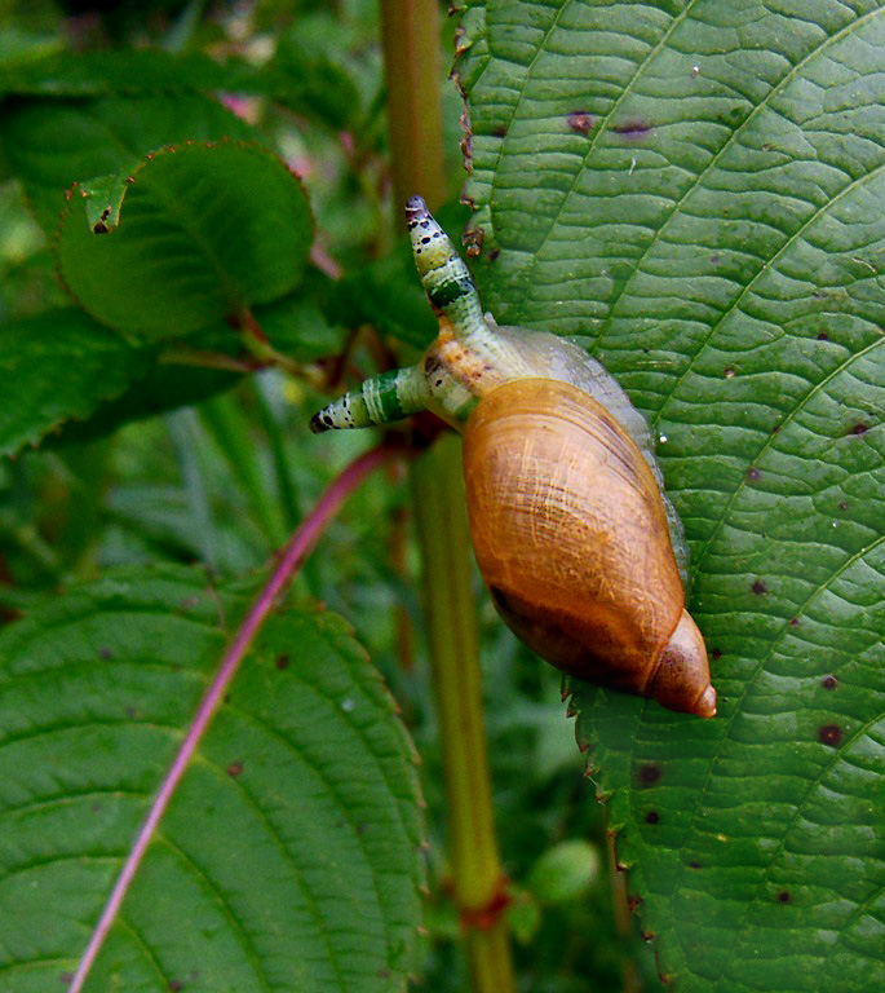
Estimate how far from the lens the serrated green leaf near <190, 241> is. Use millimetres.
77
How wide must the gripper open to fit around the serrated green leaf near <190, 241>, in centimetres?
0.9
